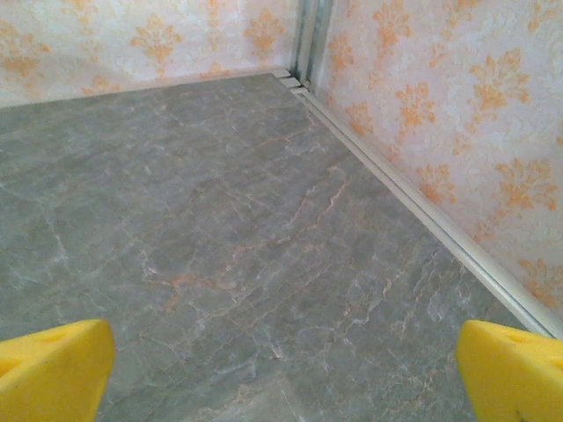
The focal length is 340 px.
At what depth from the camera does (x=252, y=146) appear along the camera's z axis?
346 mm

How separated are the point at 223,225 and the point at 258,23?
0.315 metres

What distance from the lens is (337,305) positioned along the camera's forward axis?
0.235 metres

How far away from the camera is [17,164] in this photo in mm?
287

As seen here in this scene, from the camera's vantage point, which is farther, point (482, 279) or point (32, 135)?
point (32, 135)

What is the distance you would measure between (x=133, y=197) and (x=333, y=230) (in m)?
0.165

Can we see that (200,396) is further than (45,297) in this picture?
No

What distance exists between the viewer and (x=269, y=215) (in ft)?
0.931

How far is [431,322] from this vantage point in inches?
9.26

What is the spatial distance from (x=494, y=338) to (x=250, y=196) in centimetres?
23.5

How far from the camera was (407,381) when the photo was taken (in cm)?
20.6

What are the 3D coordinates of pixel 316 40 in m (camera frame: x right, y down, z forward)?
(0.043, -0.234, 0.478)

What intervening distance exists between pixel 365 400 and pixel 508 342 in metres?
0.145

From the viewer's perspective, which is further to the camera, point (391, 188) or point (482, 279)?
point (391, 188)

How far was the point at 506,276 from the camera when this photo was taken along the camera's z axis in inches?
11.25

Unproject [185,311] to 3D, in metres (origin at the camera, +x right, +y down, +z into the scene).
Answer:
(-0.064, 0.066, 0.218)

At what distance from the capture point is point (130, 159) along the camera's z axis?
30.9 cm

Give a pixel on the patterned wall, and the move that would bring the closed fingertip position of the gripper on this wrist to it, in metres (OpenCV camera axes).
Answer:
(439, 106), offset (0.159, -0.140, 0.260)
